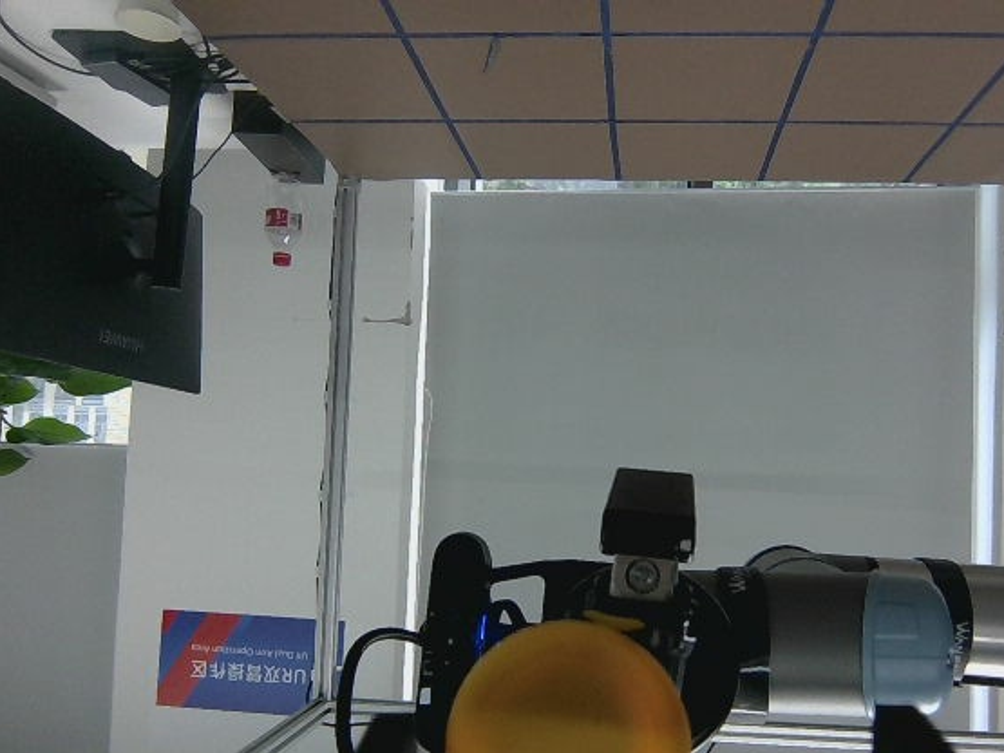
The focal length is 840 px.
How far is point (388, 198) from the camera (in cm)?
247.1
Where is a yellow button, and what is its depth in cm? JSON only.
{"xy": [568, 741], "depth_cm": 19.2}
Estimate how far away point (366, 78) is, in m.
1.084
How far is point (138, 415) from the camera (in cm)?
245.8
